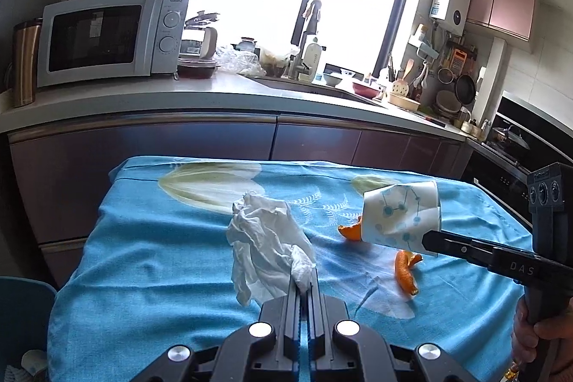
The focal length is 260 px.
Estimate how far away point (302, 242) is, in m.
0.14
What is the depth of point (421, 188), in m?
0.24
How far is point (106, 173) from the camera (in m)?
0.49
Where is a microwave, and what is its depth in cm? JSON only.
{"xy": [109, 35], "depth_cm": 42.9}
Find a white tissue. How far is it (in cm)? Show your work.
Location: (272, 249)
Opposite edges: (233, 251), (309, 242)
Size in the image = √((309 − 233)² + (251 − 242)²) = 77 px
Physical size ≈ 4.3 cm
Distance from the camera = focal length × physical size / size in the image = 260 × 4.3 / 77 = 14.5 cm
